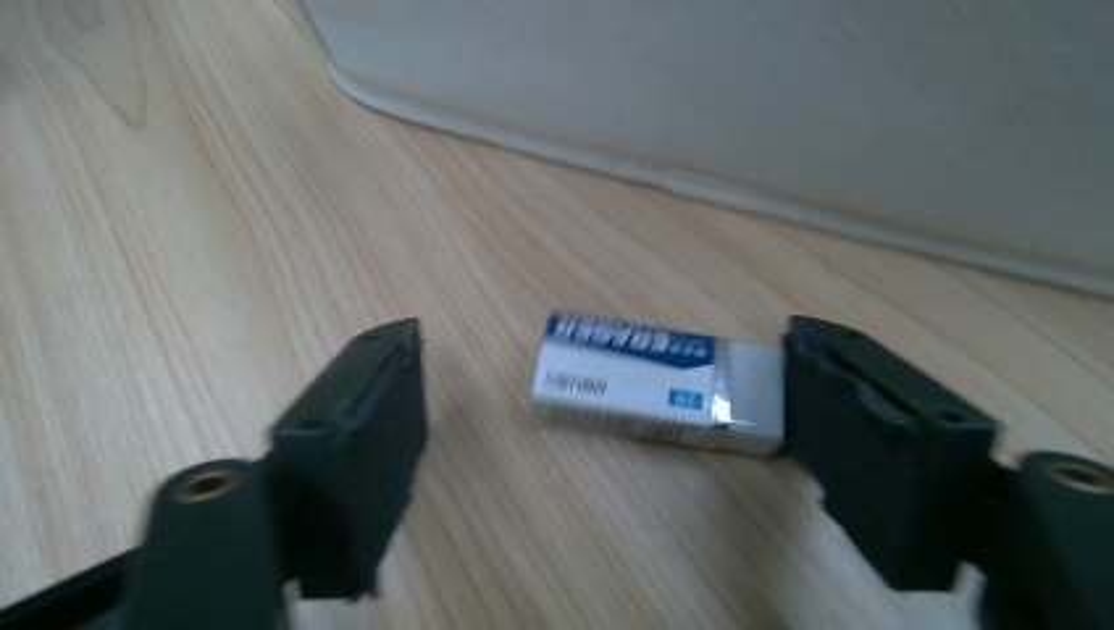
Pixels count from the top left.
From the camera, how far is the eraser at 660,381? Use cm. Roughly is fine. 10 cm
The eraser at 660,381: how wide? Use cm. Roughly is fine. 2 cm
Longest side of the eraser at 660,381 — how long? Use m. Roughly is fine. 0.04 m
